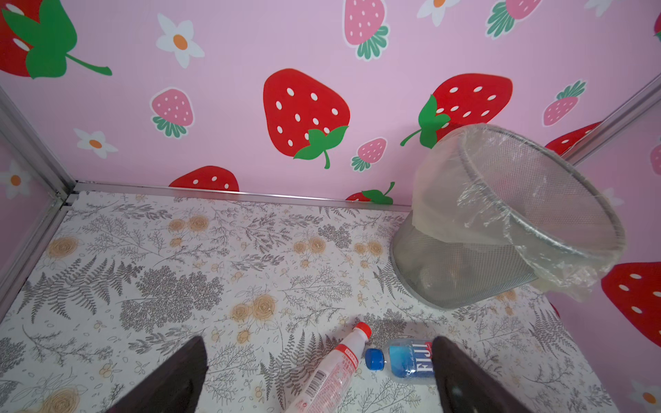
Checking: how far is the point at (513,330) from my camera right now? -> approximately 516 millimetres
Say which is nearer to the lens: the point at (344,278) or the point at (228,305). -> the point at (228,305)
How far does the point at (281,315) lie from the point of view of this shot? -> approximately 425 millimetres
Verify: the point at (315,85) has smaller depth from the camera than the point at (347,186). Yes or no? -> yes
How far off is the point at (239,48) from whoever took this picture? -> approximately 358 millimetres
